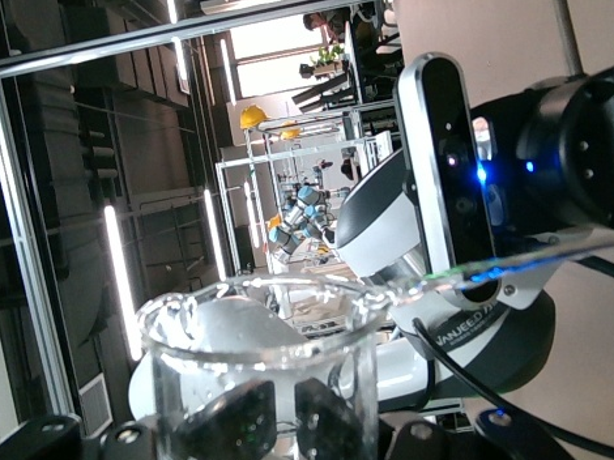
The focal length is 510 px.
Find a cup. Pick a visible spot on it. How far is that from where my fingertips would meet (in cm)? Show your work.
Where the fingertips would meet: at (288, 382), depth ~ 16.4 cm
Cup: at (268, 404), depth ~ 9.9 cm
Forward = object depth - fingertip depth = 9.9 - 16.4 = -6.5 cm
Right of the fingertips ~ 0.0 cm
Down from the fingertips ~ -1.9 cm
Distance = sqrt(forward**2 + right**2 + down**2) = sqrt((-6.5)**2 + 0.0**2 + (-1.9)**2) = 6.8 cm
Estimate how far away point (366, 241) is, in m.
0.346
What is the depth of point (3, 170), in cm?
139.9
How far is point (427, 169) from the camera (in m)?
0.202
